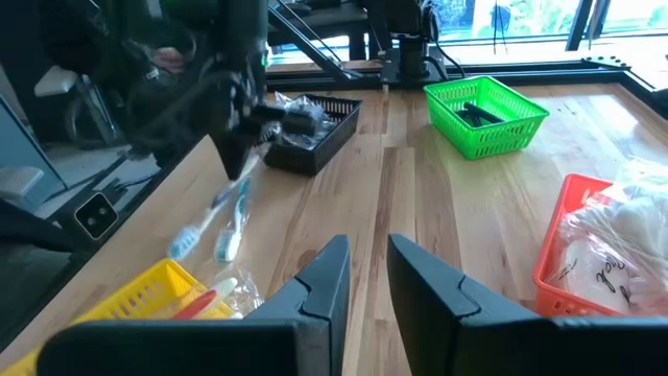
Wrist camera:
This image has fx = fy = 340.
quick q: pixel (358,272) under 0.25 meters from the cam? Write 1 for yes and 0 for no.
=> 0
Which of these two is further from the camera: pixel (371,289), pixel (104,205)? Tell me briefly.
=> Of pixel (371,289) and pixel (104,205), the more distant from the viewpoint is pixel (104,205).
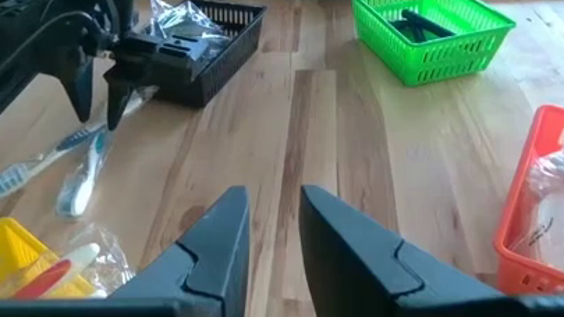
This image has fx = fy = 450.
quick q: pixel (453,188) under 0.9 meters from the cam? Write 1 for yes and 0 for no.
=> 1
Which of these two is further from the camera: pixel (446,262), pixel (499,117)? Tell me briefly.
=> Of pixel (446,262) and pixel (499,117), the more distant from the viewpoint is pixel (499,117).
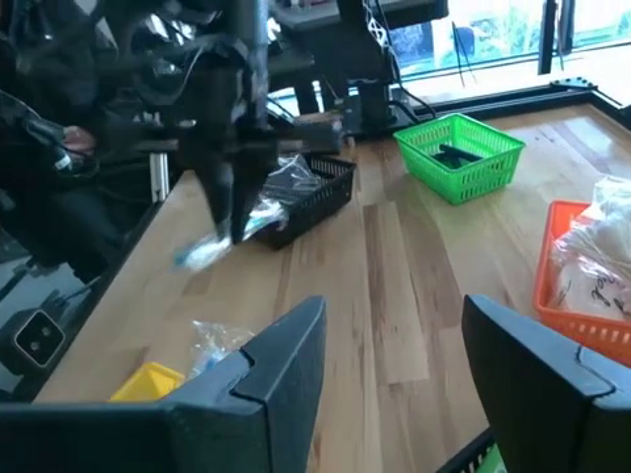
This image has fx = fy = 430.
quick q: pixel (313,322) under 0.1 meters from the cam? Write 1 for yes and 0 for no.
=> 1
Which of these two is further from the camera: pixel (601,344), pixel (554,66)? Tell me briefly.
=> Of pixel (601,344) and pixel (554,66), the more distant from the viewpoint is pixel (554,66).
